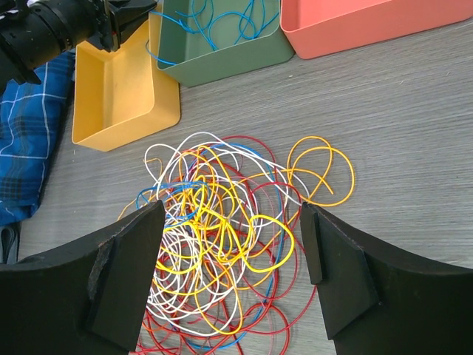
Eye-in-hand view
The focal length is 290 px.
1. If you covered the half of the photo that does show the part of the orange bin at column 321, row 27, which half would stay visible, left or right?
Left.
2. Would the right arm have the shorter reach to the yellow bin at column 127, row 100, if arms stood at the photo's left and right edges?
No.
